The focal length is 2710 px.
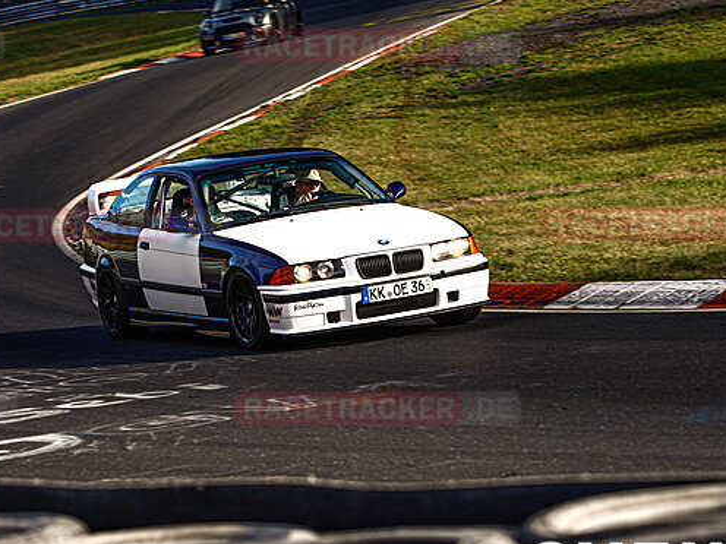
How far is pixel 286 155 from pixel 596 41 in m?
27.0

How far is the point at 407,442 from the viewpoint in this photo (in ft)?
42.0

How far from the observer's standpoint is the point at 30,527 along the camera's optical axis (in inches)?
359

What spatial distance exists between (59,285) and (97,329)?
15.7ft

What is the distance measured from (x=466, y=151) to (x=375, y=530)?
1193 inches

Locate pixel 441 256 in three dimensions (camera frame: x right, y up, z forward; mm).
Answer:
(580, 114, 20043)

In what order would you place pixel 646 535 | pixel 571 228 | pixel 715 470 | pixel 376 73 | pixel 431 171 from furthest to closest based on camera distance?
pixel 376 73
pixel 431 171
pixel 571 228
pixel 715 470
pixel 646 535

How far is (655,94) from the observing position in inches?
1615

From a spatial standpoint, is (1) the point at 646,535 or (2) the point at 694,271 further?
(2) the point at 694,271

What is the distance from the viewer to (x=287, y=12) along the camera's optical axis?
64488 millimetres

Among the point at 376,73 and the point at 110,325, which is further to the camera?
the point at 376,73

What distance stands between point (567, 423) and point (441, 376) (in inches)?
133

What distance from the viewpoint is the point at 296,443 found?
43.3 feet

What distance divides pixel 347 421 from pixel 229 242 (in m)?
6.68

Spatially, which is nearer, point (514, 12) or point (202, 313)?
point (202, 313)

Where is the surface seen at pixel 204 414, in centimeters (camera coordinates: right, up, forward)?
(-89, -80, 1523)

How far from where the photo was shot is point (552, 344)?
703 inches

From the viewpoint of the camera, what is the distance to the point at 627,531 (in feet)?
24.7

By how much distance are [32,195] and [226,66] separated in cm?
1895

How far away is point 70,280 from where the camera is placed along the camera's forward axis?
30.2 m

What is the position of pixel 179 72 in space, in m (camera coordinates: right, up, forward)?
(-4.12, 4.48, 60.67)

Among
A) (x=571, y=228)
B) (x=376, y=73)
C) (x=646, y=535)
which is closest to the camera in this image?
(x=646, y=535)

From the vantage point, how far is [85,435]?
14.7 metres
